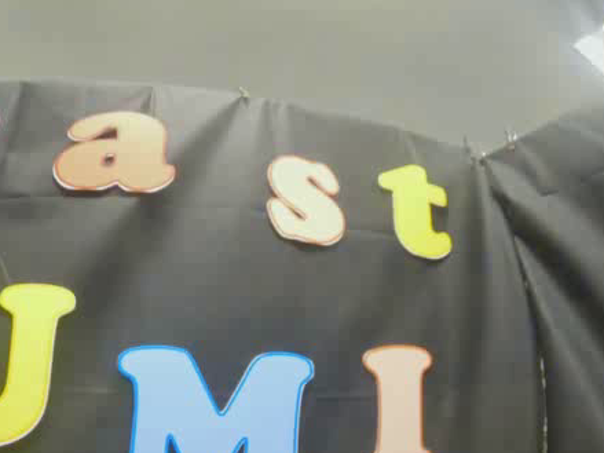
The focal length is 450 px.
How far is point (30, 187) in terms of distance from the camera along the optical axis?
30.79 inches

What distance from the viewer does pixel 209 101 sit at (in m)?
1.07

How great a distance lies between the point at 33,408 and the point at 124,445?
177 millimetres

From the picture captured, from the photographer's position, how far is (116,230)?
800mm

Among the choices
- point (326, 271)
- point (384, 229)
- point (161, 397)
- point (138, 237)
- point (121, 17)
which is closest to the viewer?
point (161, 397)

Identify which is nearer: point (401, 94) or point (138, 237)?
point (138, 237)

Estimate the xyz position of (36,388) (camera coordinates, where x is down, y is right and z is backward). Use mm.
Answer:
(296, -436, -584)

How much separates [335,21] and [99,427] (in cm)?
228.8

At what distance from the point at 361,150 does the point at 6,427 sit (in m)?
1.09

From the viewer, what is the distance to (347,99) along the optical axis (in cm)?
252.4

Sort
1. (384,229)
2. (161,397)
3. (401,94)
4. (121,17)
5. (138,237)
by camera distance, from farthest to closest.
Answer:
(401,94)
(121,17)
(384,229)
(138,237)
(161,397)

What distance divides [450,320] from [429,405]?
0.799 feet

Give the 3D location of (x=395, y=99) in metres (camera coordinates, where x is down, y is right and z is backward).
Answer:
(-0.873, 0.598, -2.529)

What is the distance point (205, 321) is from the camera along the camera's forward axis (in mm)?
787

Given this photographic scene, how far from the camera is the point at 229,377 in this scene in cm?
75.3

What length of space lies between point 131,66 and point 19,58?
2.090ft

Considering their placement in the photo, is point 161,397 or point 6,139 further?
point 6,139

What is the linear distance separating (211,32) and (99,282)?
1883 mm

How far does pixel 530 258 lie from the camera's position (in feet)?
3.43

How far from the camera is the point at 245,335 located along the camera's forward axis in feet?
2.65

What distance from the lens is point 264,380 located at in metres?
0.78

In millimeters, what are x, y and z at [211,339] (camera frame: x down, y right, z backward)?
(236, -165, -774)

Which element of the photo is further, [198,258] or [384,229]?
[384,229]
